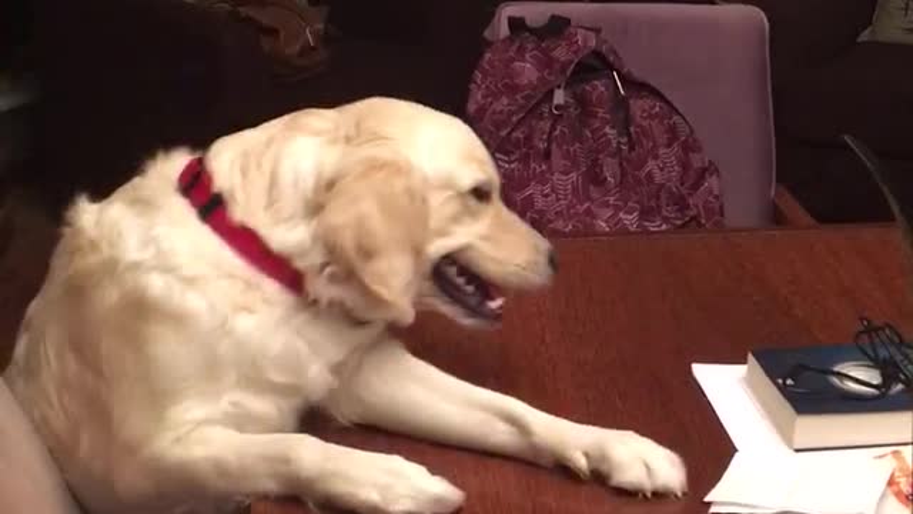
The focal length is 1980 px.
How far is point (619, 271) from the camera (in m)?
2.09
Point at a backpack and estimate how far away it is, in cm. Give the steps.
Position in the image: (587, 136)
Opposite edges: (481, 59), (721, 224)
Apparent span = sqrt((721 - 481)^2 + (224 - 59)^2) = 291 px
Real span ≈ 39.8 cm
Distance = focal length * real span / apparent span = 1980 * 39.8 / 291 = 270.8 cm
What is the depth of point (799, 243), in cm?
217.3
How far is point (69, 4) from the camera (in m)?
3.44
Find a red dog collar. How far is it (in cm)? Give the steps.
Position in the image: (234, 230)
Opposite edges: (181, 172), (298, 293)
Apparent span = sqrt((298 - 181)^2 + (293 - 172)^2) = 168 px
Real span ≈ 15.3 cm
Distance = focal length * real span / apparent span = 1980 * 15.3 / 168 = 180.3 cm
